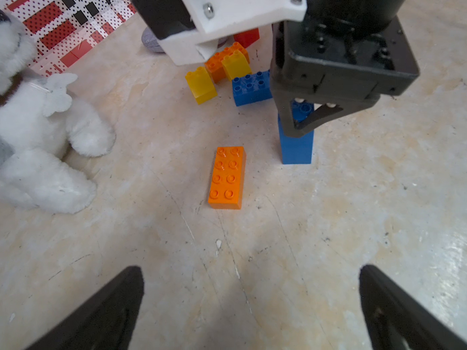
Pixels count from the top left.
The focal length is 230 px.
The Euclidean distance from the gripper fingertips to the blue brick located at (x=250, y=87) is 23.9 cm.
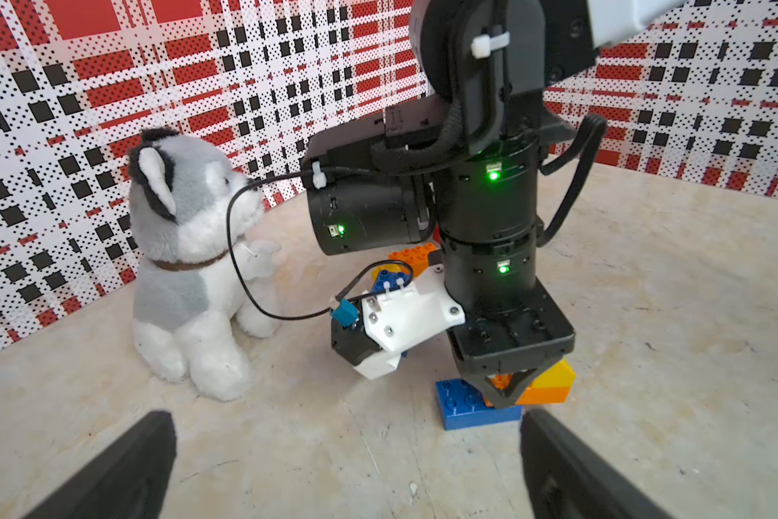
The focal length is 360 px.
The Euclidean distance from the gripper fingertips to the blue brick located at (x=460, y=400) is 24.5 cm.
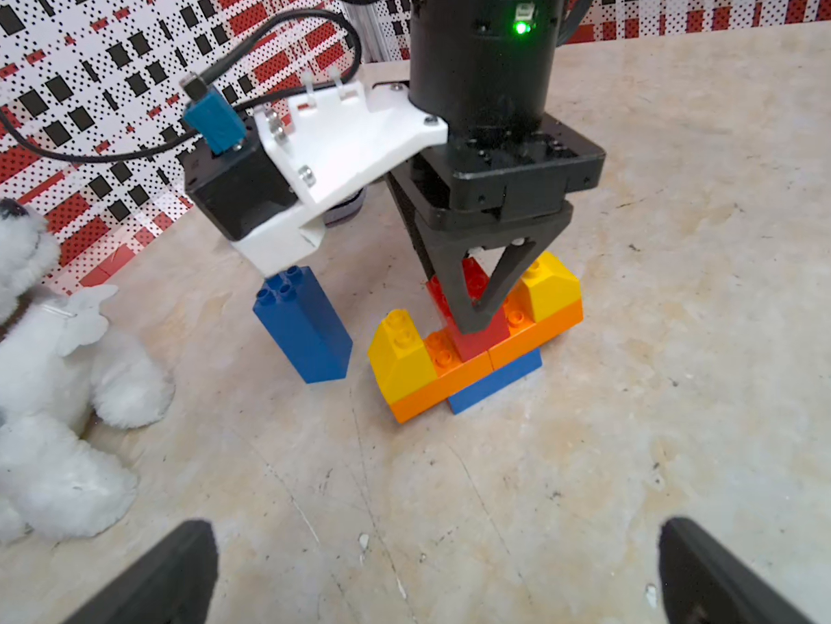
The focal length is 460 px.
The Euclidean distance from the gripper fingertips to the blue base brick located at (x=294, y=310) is 21.8 cm.
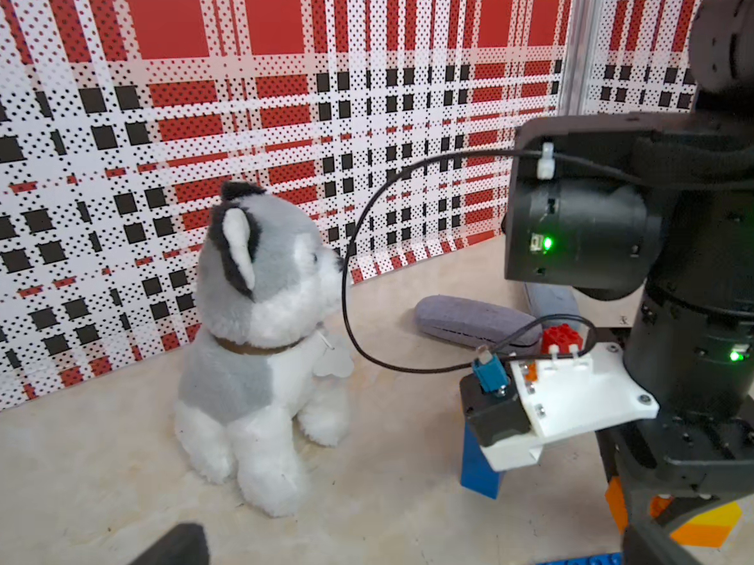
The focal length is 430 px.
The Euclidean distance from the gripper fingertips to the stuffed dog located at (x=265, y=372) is 26.6 cm.
